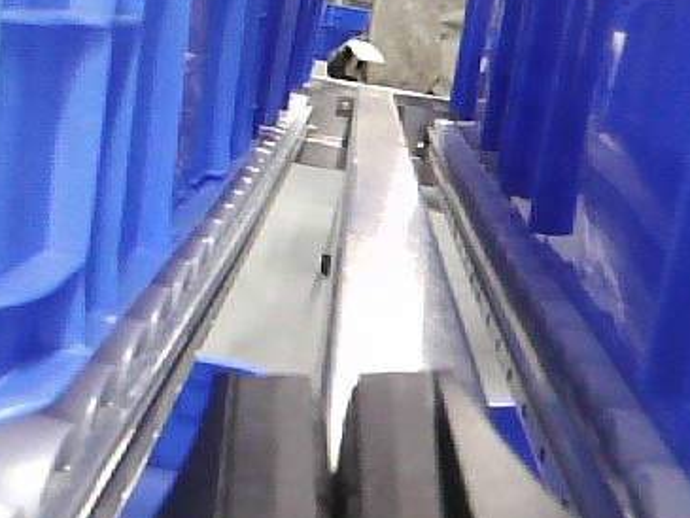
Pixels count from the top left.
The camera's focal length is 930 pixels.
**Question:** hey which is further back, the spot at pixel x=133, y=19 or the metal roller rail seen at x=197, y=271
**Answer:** The metal roller rail seen at x=197, y=271

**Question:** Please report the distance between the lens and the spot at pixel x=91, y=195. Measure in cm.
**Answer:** About 21.5 cm

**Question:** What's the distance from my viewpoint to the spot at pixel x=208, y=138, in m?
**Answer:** About 0.405 m

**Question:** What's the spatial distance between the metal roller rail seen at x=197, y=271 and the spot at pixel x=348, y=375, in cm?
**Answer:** About 9.8 cm

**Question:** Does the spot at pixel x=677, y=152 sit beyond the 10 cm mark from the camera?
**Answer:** Yes

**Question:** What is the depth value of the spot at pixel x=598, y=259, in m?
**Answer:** About 0.372 m

